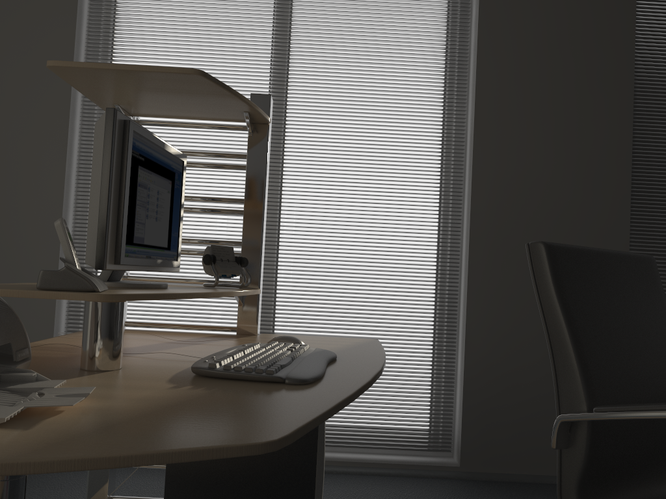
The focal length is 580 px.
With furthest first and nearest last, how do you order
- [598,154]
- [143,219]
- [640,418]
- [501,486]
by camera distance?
[598,154] > [501,486] > [143,219] > [640,418]

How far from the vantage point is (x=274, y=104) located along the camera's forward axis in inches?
116

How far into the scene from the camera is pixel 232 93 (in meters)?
1.67

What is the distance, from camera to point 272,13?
10.1 ft

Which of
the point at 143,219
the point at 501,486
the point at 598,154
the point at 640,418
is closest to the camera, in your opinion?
the point at 640,418

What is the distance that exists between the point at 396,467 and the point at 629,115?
6.88 feet

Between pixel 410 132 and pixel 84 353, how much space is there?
7.41 feet

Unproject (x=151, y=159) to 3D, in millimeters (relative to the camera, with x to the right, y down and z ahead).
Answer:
(-480, -238, 1524)

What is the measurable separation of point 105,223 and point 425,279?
6.53ft

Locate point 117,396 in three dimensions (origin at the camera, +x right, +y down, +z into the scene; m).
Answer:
(-0.35, 0.24, 0.94)

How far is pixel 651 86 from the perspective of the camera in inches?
117

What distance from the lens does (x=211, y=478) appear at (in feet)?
5.60

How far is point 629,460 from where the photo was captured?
1.24 metres

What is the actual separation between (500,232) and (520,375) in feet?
2.31

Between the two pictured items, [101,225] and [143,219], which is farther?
[143,219]

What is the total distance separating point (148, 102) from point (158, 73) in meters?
0.30

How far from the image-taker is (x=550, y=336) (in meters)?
1.21

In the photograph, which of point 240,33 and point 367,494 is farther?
point 240,33

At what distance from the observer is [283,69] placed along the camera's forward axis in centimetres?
293

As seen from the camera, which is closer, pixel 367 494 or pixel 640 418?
pixel 640 418

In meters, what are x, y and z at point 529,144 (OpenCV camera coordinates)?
(0.98, -0.52, 2.88)

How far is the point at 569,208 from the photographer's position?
113 inches

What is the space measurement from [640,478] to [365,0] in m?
2.50
